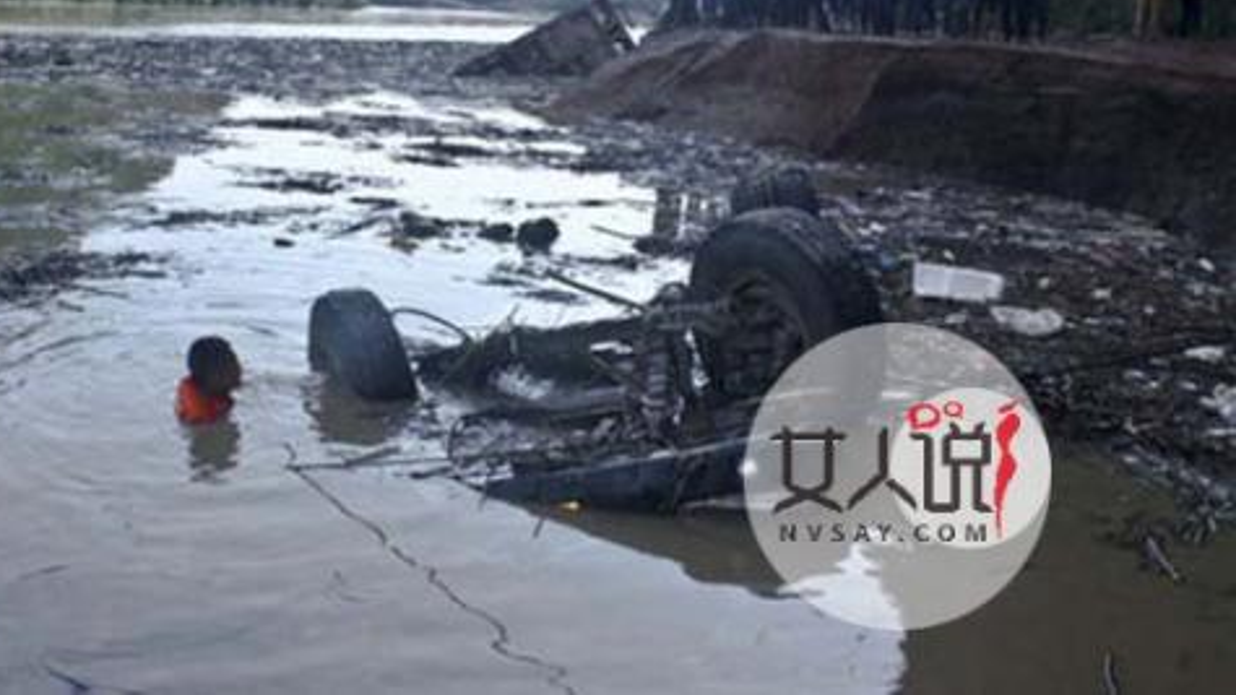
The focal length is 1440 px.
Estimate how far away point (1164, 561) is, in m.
4.762
